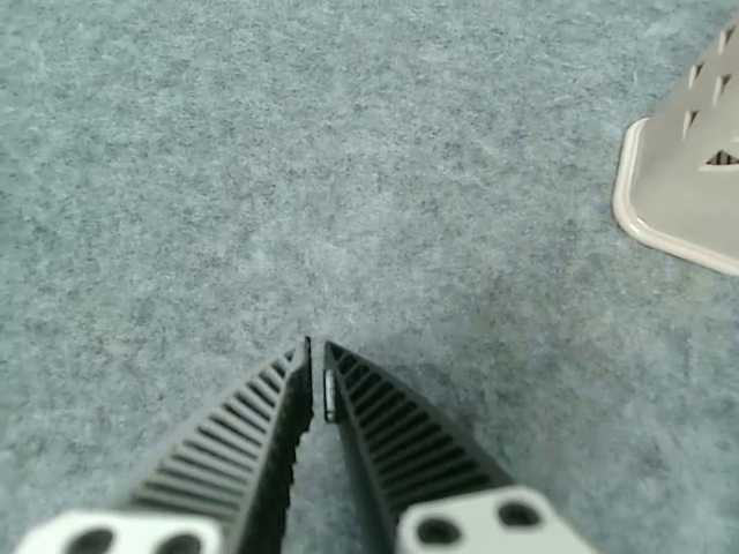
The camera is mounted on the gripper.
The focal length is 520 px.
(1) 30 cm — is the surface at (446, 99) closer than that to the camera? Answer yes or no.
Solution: Yes
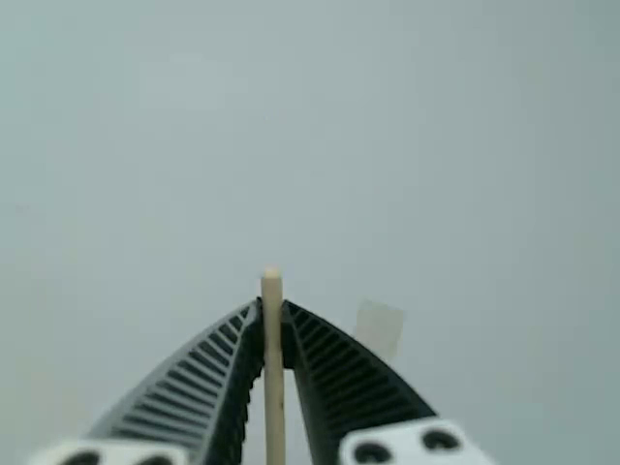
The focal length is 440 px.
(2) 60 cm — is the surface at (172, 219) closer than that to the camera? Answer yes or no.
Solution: Yes
